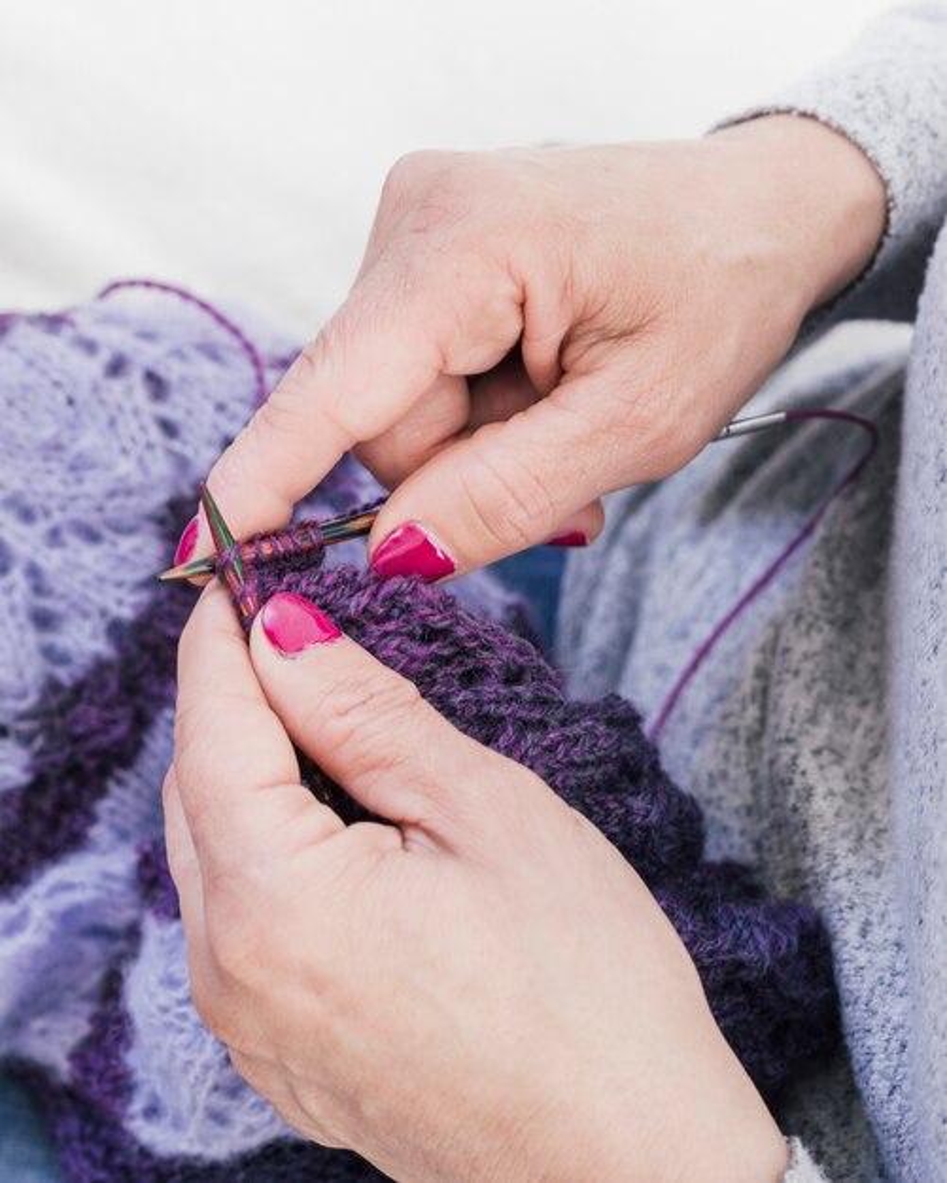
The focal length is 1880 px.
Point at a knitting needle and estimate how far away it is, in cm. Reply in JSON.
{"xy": [367, 518], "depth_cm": 37.9}
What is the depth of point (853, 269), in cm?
44.0
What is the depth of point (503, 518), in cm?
37.6
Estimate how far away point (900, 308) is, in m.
0.479
